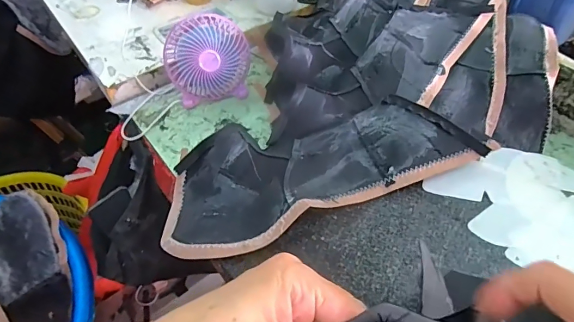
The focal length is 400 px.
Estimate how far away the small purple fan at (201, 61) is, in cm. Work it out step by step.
Edge pixels: (197, 13), (196, 105)
Actual span ≈ 14.9 cm
Apparent span = √((197 - 196)² + (105 - 13)²) = 92 px
Distance from the camera = focal length · actual span / apparent span = 400 · 14.9 / 92 = 64.8 cm
